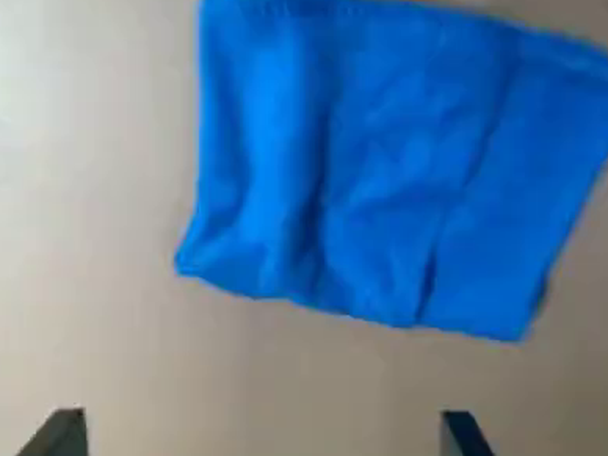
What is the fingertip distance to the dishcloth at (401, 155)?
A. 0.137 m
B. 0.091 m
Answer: A
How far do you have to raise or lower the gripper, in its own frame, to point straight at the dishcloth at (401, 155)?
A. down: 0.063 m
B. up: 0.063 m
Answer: B
